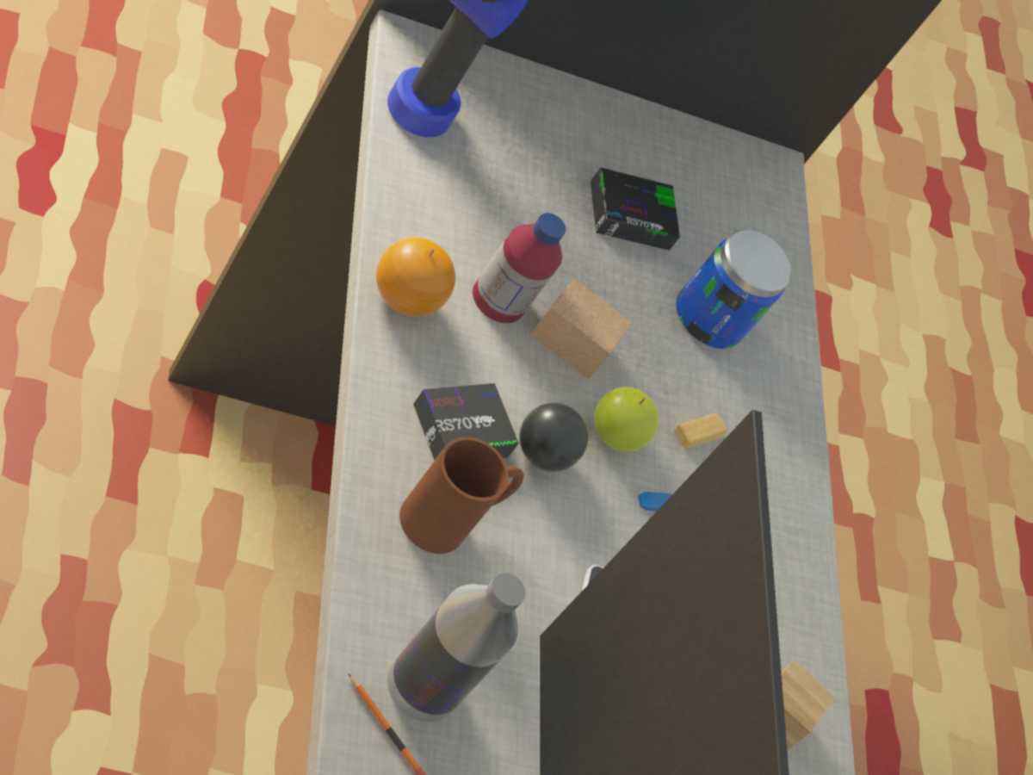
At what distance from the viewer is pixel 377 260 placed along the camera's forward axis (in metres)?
2.107

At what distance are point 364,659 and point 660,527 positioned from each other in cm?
34.0

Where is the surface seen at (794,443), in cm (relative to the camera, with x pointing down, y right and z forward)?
(5.8, 29.1, 221.3)

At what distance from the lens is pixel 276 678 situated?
2.687 meters

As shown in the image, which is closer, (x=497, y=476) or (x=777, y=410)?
(x=497, y=476)

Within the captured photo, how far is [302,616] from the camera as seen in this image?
2.753 m

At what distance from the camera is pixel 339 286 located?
2.696 metres

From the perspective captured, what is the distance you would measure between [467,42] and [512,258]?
23.6 centimetres

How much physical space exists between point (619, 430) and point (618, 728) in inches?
19.20

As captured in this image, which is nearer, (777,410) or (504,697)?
(504,697)

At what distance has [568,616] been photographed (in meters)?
1.775

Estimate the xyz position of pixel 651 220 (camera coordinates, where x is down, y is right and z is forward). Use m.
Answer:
(-0.180, 0.145, 2.268)

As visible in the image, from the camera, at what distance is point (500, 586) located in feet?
5.637

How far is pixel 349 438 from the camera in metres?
1.970

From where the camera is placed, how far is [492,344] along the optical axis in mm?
2111

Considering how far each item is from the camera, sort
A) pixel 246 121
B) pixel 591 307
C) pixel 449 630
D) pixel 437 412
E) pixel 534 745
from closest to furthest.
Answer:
pixel 449 630 < pixel 534 745 < pixel 437 412 < pixel 591 307 < pixel 246 121

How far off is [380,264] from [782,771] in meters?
0.826
